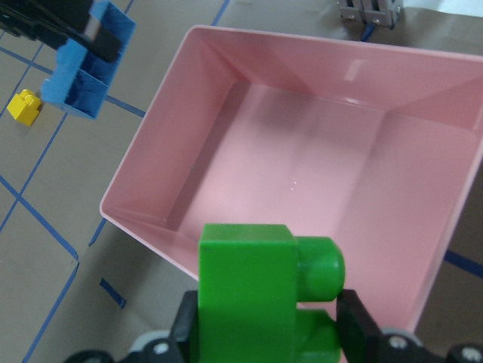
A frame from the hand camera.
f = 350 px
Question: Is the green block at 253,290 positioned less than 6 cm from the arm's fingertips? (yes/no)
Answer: Yes.

